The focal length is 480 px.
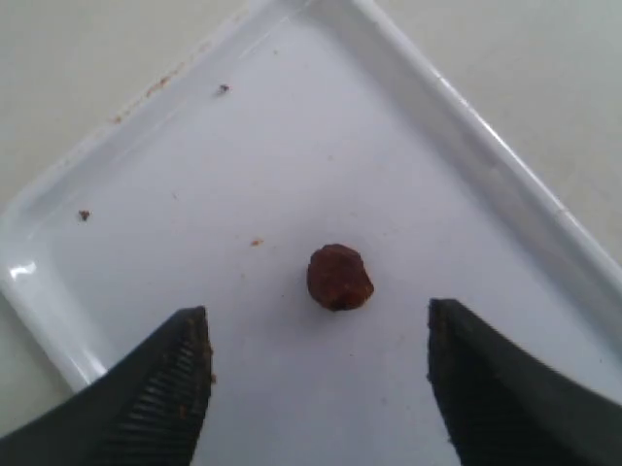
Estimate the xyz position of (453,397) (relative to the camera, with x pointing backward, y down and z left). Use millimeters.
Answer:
(-102, 40, -31)

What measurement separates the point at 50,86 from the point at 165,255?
3.73 inches

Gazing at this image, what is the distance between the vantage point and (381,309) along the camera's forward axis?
19.7 cm

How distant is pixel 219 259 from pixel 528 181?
0.13m

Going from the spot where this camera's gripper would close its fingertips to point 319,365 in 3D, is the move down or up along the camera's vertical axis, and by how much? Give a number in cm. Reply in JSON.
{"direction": "down", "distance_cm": 3.1}

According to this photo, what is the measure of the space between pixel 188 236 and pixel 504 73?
151 millimetres

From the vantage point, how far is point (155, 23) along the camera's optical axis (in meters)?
0.22

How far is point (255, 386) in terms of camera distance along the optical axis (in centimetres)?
19.9

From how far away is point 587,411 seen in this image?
69 millimetres

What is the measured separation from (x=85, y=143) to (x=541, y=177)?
19.1 centimetres

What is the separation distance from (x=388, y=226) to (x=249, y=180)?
6.2cm

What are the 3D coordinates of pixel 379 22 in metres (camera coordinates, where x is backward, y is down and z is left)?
(-0.200, -0.078, -0.029)

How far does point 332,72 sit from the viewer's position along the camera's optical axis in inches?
8.15

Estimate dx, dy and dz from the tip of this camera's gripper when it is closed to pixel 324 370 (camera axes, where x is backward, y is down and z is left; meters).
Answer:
(-0.077, 0.033, -0.005)

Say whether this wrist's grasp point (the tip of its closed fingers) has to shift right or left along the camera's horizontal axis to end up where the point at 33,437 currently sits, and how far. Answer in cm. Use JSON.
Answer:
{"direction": "left", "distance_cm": 4.0}

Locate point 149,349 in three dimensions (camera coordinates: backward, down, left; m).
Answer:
(-0.094, 0.027, 0.031)

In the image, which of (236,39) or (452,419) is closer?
(452,419)

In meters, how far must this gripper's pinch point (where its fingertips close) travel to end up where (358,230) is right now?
0.09

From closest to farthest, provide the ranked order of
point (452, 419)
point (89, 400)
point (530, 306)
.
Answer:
point (89, 400) < point (452, 419) < point (530, 306)

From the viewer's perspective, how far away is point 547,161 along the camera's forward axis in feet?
0.65

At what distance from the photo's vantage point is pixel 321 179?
20.3cm

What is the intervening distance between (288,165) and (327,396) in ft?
0.32

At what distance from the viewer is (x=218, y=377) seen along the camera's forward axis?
7.89 inches

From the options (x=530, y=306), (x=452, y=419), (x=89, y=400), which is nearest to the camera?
(x=89, y=400)

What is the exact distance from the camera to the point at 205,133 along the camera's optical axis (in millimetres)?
209

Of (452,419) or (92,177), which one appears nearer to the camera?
(452,419)
